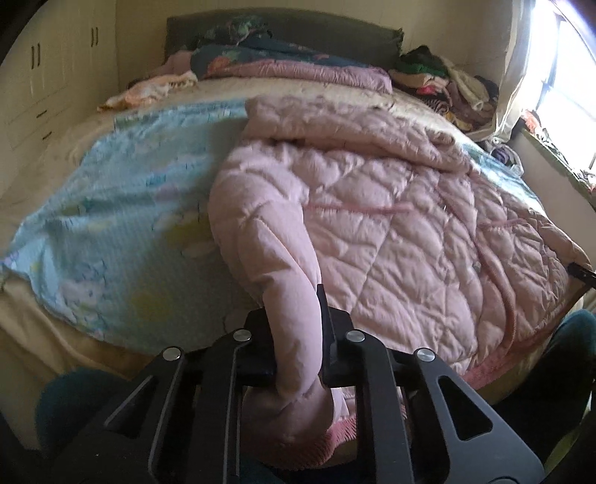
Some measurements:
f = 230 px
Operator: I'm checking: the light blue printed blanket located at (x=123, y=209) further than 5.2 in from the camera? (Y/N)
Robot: Y.
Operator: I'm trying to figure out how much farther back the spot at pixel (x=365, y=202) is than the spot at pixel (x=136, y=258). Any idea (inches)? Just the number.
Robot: 1.9
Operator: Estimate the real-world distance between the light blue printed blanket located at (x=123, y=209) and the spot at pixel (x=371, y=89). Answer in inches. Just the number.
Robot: 54.1
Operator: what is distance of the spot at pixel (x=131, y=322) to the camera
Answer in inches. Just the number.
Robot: 5.6
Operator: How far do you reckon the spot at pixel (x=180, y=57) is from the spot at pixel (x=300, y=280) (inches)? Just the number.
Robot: 65.5
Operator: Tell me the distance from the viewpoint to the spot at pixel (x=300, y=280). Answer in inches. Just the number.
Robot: 3.8
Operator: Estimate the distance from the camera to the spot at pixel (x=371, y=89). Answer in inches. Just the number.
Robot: 43.2
